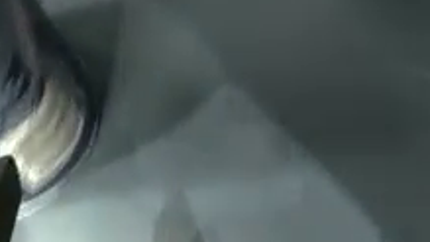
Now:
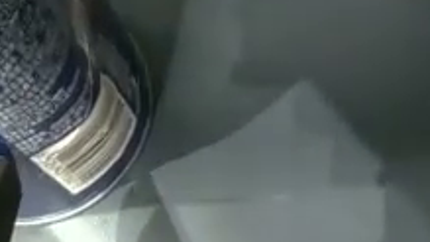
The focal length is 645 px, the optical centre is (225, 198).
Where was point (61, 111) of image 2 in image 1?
[14, 111]
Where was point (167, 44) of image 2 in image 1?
[111, 62]
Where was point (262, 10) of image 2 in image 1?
[190, 28]
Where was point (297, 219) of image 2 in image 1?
[229, 201]
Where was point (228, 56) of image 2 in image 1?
[163, 68]
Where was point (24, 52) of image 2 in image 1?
out of view
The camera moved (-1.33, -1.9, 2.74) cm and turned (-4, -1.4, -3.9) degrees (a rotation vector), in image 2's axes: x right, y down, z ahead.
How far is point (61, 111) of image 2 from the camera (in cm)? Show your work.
Same point in image 1: (14, 111)
Lens distortion: small
With the camera's turn undone = (14, 111) rotated by (4, 1.4, 3.9) degrees = (37, 52)
Shift in y = 52 − 111 = -59 px
Pixels from centre = 52 − 198 = -146 px
Depth = (focal length × move down − pixels from centre × move ahead) / shift = (645 × (-1.9) − (-146) × 2.74) / (-59) = (-1225.5 − (-400.04)) / (-59) = -825.46 / (-59) = 14.0 cm
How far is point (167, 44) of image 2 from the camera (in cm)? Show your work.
Same point in image 1: (111, 62)
Lens distortion: small
With the camera's turn undone = (111, 62) rotated by (4, 1.4, 3.9) degrees = (136, 8)
Shift in y = 8 − 44 = -36 px
Pixels from centre = 8 − 198 = -190 px
Depth = (focal length × move down − pixels from centre × move ahead) / shift = (645 × (-1.9) − (-190) × 2.74) / (-36) = (-1225.5 − (-520.6)) / (-36) = -704.9 / (-36) = 19.6 cm
